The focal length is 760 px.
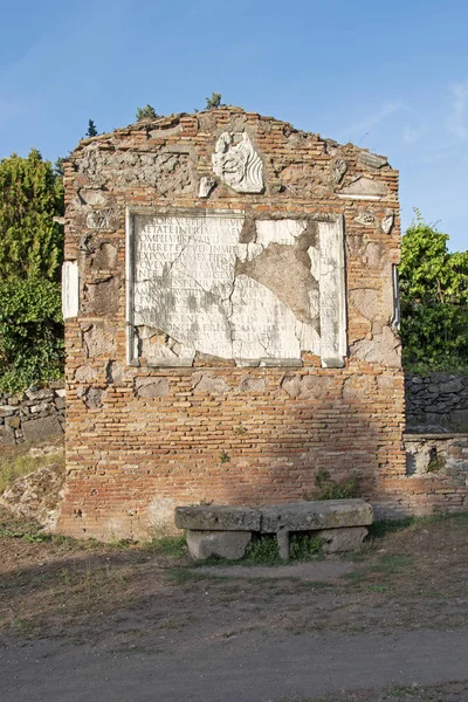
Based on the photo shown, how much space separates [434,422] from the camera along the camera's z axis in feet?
48.3

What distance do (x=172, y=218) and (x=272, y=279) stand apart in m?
1.55

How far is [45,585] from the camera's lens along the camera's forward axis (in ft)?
25.8

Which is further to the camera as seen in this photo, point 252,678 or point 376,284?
point 376,284

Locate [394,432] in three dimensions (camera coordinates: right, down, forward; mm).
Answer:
(2170, 1097, 10289)

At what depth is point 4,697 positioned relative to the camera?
5004 mm

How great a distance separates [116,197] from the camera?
10156 millimetres

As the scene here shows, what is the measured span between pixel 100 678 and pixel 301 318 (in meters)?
5.92

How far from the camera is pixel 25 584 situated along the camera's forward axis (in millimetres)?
8008

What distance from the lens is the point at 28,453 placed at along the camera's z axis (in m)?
12.9

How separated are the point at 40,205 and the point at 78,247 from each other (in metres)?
7.62

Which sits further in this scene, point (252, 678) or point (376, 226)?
point (376, 226)

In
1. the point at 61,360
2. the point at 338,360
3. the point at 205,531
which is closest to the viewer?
the point at 205,531

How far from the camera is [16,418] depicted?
13914 millimetres

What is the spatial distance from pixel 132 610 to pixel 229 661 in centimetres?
169

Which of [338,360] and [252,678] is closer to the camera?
[252,678]

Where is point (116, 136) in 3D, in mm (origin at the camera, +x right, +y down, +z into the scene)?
(-1584, -2891, 10273)

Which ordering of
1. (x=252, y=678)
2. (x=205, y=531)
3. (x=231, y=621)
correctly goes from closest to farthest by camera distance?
(x=252, y=678)
(x=231, y=621)
(x=205, y=531)

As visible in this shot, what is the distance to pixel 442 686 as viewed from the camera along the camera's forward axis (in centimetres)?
481

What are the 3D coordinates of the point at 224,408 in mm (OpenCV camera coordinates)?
(-130, 755, 9945)

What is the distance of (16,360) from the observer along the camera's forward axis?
14453 mm

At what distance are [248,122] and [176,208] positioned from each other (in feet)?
5.29

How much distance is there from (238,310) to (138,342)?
1373 millimetres
